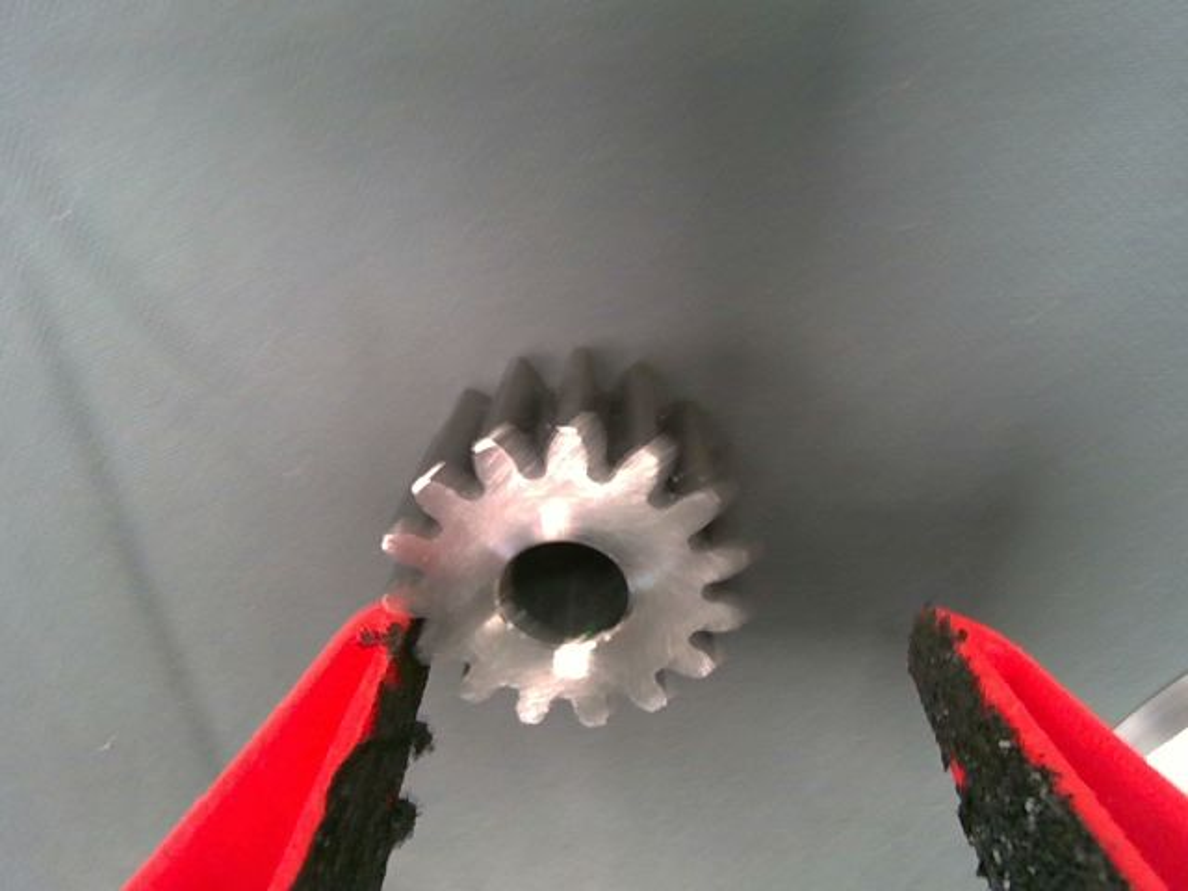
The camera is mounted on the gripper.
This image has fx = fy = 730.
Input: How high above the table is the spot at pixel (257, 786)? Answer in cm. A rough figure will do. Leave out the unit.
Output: 5
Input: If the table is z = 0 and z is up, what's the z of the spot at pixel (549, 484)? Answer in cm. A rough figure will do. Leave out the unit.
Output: 2
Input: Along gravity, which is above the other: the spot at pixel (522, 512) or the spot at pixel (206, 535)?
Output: spot at pixel (522, 512)
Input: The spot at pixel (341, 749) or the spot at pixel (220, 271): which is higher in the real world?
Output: spot at pixel (341, 749)
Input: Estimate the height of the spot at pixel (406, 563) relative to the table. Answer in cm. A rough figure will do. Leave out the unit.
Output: 2
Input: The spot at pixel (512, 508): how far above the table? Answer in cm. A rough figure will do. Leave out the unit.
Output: 2
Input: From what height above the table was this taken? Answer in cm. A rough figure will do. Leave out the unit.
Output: 10
